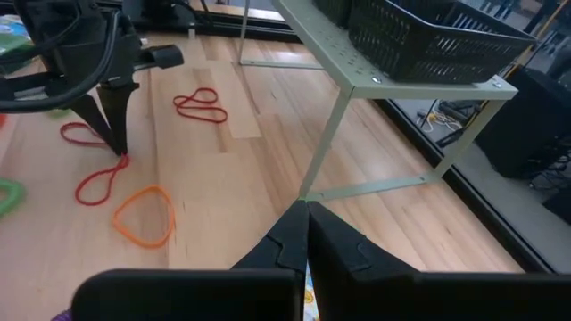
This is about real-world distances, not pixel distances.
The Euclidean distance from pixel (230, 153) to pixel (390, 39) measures 217 millimeters.
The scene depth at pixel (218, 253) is 266 millimeters.
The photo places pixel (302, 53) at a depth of 628 millimeters.
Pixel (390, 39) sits 242 millimeters from the camera.
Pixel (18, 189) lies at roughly 257 millimeters from the camera.
